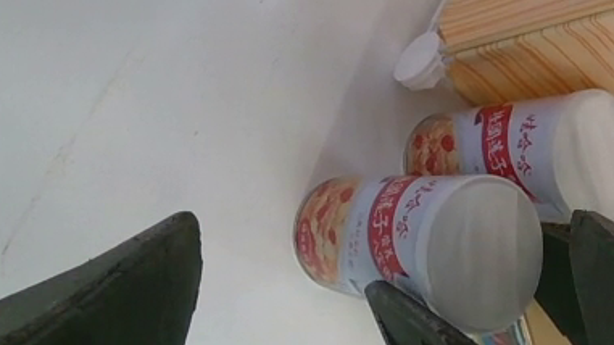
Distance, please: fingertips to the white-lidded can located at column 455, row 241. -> 10.5 cm.
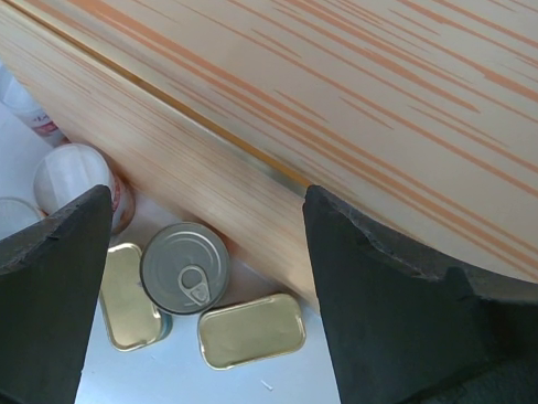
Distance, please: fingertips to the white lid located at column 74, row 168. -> 24.8 cm.
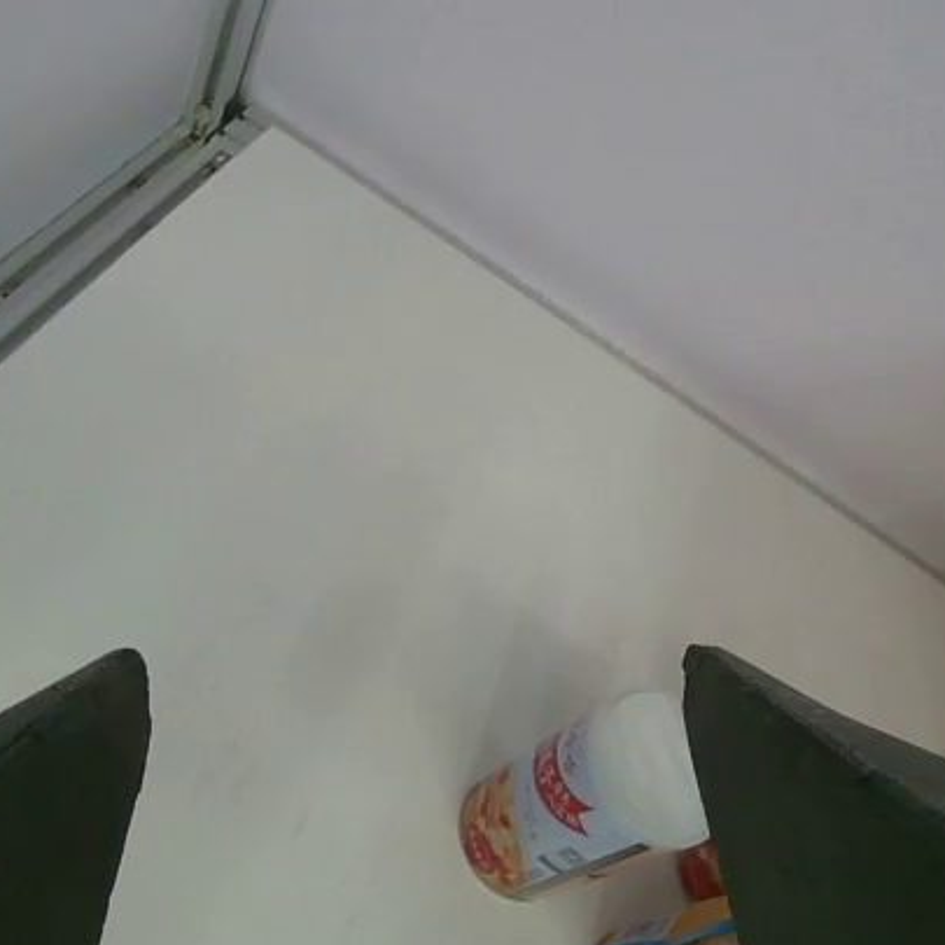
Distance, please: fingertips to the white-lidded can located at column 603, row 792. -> 22.5 cm.
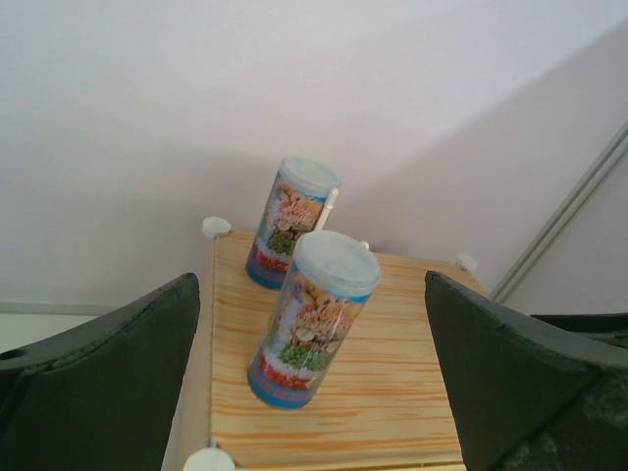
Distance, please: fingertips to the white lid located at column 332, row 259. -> 12.1 cm.
